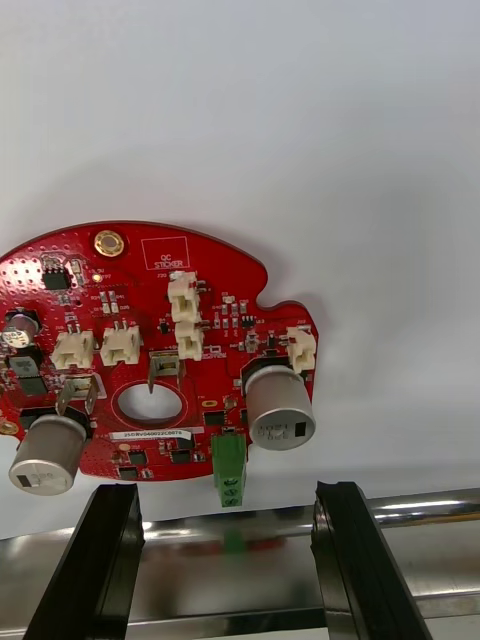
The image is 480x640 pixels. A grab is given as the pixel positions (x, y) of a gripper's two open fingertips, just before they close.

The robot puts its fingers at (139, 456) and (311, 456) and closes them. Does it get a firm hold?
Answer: Yes

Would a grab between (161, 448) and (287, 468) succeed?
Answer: Yes

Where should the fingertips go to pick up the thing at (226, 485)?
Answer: [[177, 463], [281, 455]]

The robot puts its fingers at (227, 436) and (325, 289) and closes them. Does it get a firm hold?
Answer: Yes

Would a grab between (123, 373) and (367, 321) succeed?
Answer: No

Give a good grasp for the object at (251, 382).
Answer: [[201, 378], [349, 375]]

